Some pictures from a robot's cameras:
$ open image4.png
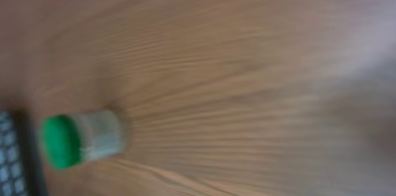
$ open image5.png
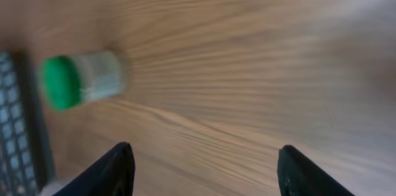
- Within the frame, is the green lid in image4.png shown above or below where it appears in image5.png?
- Below.
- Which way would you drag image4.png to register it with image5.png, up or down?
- Up.
